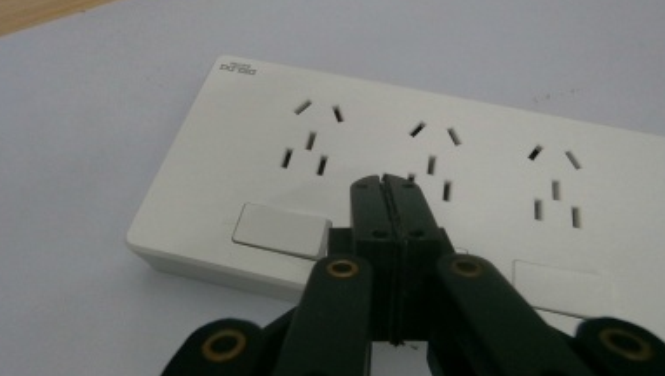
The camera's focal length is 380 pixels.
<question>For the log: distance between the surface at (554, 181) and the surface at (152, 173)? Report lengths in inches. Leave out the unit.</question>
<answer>6.2</answer>
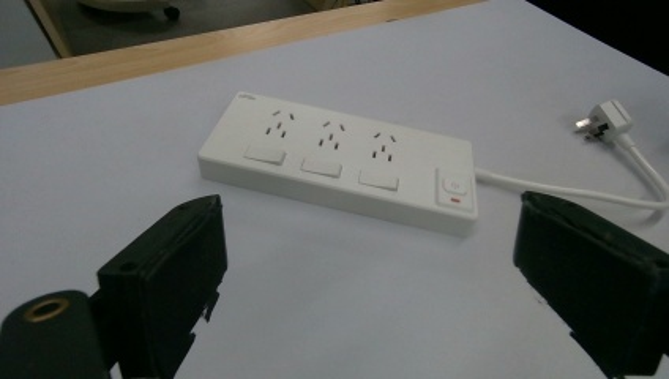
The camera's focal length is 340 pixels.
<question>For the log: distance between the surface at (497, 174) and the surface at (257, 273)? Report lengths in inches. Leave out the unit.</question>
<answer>8.5</answer>
